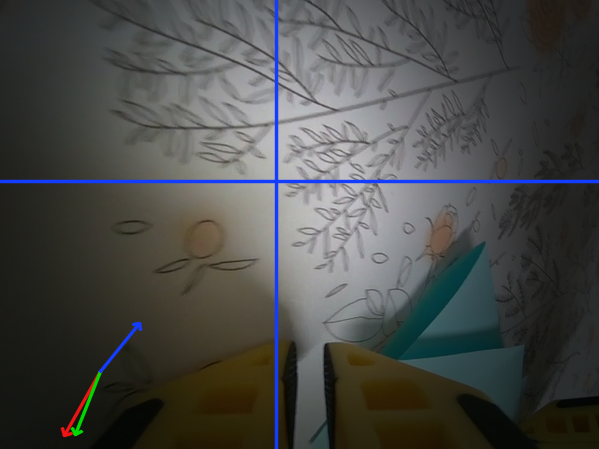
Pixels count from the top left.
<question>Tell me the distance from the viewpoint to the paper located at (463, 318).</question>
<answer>143 millimetres</answer>
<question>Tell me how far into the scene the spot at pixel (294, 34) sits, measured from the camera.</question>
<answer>82 millimetres</answer>
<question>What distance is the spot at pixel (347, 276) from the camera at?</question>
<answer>105 millimetres</answer>
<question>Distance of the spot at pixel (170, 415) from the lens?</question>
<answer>59 millimetres</answer>
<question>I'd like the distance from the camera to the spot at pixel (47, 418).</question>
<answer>63 millimetres</answer>
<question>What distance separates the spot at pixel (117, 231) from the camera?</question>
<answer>66 millimetres</answer>
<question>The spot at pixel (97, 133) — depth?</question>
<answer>61 millimetres</answer>
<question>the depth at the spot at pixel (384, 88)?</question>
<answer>102 millimetres</answer>
